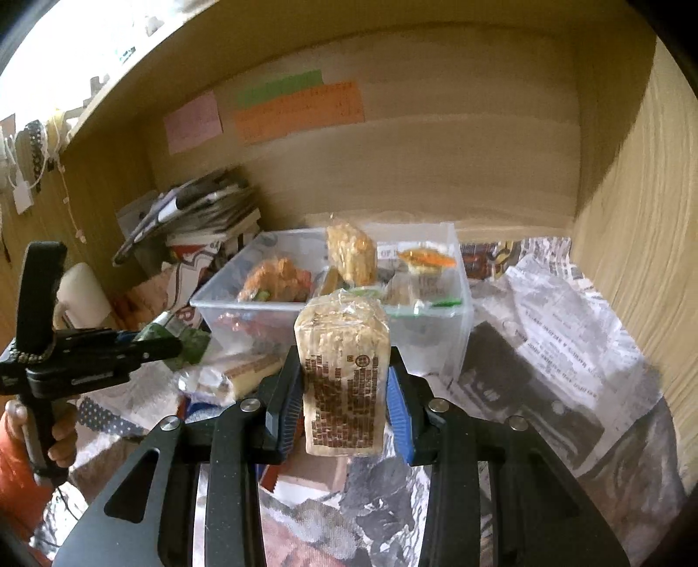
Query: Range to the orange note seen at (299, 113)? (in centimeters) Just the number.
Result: 32.6
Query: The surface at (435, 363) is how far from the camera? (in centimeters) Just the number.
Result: 20.6
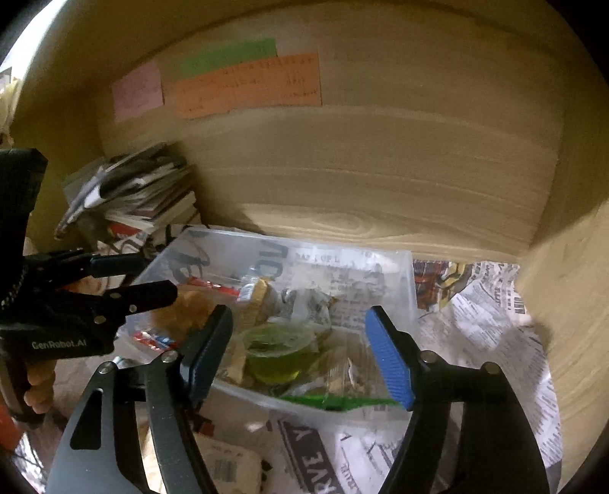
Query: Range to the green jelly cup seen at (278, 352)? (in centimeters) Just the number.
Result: 16.0
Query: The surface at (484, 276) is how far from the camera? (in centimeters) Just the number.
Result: 25.3
